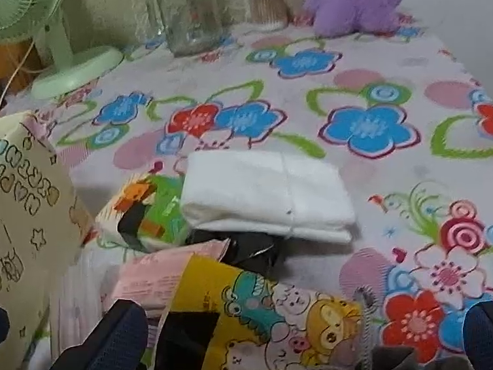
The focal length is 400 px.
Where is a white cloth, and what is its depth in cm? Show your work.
Pixel: (280, 194)
Opposite edges: (184, 184), (350, 201)
Size in pixels = sqrt((350 - 184)**2 + (201 - 184)**2) = 167 px
Physical size ~ 8.5 cm
Depth = focal length * physical size / size in pixels = 400 * 8.5 / 167 = 20.4 cm
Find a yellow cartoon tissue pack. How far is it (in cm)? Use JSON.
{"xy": [237, 333], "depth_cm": 13.5}
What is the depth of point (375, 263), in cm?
21.1
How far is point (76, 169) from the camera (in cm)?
33.2
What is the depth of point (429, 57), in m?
0.433
